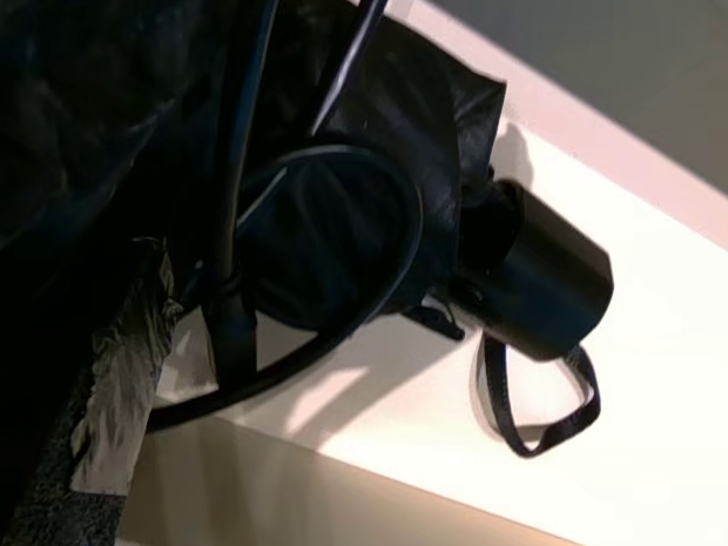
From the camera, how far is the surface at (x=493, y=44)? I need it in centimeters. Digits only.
20.0

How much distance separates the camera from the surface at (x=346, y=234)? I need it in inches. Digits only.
6.2

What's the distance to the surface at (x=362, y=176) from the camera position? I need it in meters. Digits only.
0.152

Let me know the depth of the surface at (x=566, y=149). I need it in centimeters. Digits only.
21.6

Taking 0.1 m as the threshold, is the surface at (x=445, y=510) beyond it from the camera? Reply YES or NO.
YES

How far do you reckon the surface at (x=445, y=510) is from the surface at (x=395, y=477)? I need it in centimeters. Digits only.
2.0

